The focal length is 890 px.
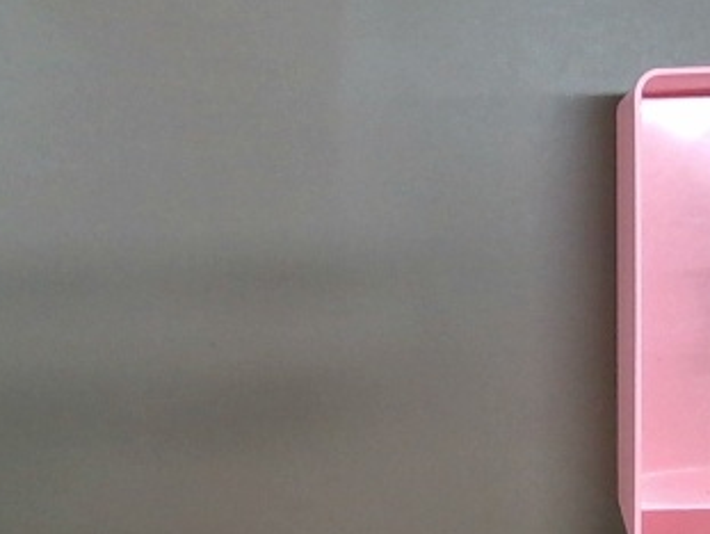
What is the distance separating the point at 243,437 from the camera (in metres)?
0.657

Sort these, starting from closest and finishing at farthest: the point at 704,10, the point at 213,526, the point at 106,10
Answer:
1. the point at 704,10
2. the point at 106,10
3. the point at 213,526

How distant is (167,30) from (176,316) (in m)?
0.201

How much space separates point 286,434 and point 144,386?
11.0cm

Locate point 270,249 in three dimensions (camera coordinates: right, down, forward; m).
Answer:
(-0.059, -0.012, 0.635)

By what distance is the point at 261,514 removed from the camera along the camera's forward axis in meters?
0.665

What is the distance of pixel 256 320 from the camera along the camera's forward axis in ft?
2.111

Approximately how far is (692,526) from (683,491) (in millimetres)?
26

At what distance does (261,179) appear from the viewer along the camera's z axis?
2.060 ft

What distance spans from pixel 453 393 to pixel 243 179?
0.703 feet

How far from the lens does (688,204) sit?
1.958ft

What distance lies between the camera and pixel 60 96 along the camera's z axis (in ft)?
2.083

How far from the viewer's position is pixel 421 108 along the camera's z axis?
60.9cm

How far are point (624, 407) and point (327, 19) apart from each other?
0.334 meters

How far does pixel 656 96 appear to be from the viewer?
1.927 feet

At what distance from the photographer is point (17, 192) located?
64.9cm

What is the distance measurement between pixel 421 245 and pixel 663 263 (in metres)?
0.169

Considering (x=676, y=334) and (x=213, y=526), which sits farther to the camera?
(x=213, y=526)

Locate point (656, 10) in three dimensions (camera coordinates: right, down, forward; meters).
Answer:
(0.203, -0.173, 0.582)

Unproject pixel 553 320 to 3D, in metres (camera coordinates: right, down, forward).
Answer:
(0.141, 0.038, 0.620)

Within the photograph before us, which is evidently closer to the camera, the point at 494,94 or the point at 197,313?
the point at 494,94

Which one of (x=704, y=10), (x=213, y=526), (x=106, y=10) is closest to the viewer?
(x=704, y=10)
